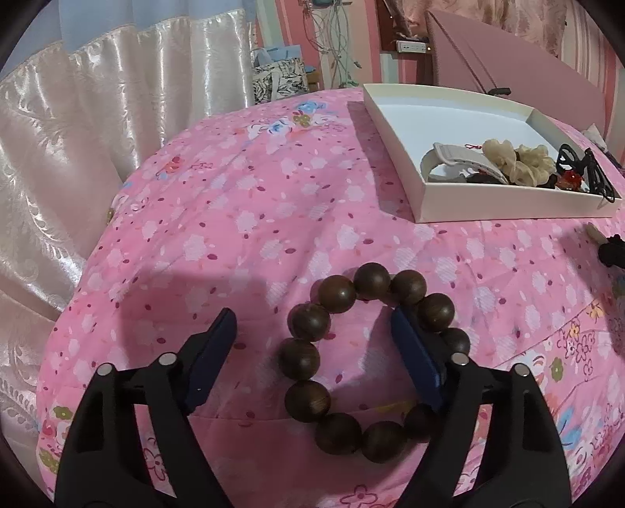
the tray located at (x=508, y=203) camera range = 0.125 m.
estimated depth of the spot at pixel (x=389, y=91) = 0.264 m.
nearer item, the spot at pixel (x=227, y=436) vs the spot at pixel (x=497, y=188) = The spot at pixel (x=227, y=436).
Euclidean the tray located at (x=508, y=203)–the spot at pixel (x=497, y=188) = 0.022 m.
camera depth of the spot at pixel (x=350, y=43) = 0.774 m.
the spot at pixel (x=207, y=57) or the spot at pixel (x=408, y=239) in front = The spot at pixel (x=408, y=239).
